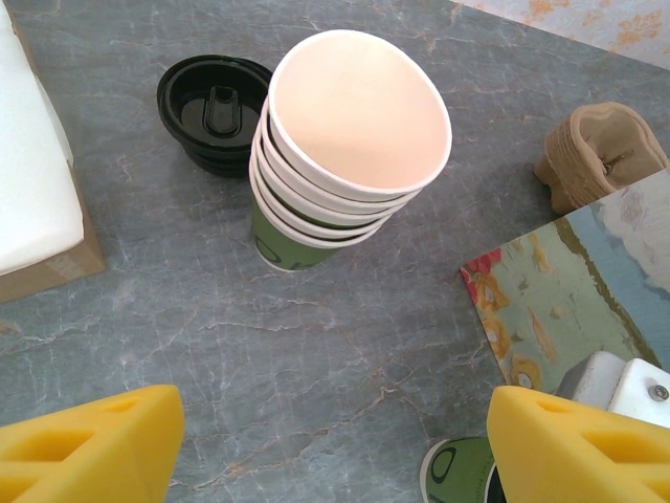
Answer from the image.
[request] How far back from the surface at (643,208) is the surface at (420,21) along the optical axis, in millimeters?
[reply] Close to 249 mm.
[request] I need to know which is nearer the camera, the surface at (646,61) or the surface at (19,328).
[reply] The closer one is the surface at (19,328).
[request] Please compute the straight-line distance between the surface at (19,328) and the surface at (255,302). [millimeters]
[reply] Approximately 157 mm.
[request] Along the viewing direction, how far away is the surface at (255,302), in millimeters?
[reply] Approximately 320 mm.
[request] Find the depth of the surface at (342,474). [millimeters]
[reply] The depth is 299 mm.
[request] Is distance camera to the surface at (461,219) smaller than 1000 mm?
[reply] yes
[request] Kindly provide the distance between the surface at (461,219) and the surface at (646,61). [millimeters]
[reply] 445 mm or so.
